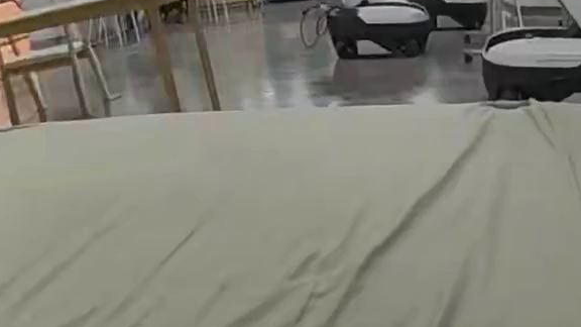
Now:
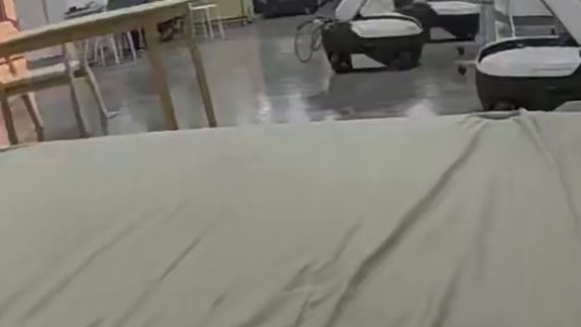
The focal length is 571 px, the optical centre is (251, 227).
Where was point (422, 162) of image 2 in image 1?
[429, 152]
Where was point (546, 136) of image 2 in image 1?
[556, 128]
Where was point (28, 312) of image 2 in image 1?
[25, 297]
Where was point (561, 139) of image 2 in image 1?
[571, 132]
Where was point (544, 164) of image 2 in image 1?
[554, 156]
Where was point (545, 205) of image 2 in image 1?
[556, 198]
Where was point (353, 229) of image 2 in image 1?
[360, 218]
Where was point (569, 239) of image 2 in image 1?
out of view
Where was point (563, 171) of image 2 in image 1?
[574, 163]
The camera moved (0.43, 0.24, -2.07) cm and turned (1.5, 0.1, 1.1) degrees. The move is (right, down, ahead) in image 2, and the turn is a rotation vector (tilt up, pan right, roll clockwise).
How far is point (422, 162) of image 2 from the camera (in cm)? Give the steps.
Match in image 1: (429, 152)
Lens distortion: too large to triangulate
Estimated depth ≈ 94.1 cm
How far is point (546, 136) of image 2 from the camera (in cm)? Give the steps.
Match in image 1: (556, 128)
Lens distortion: too large to triangulate
Estimated depth ≈ 98.0 cm
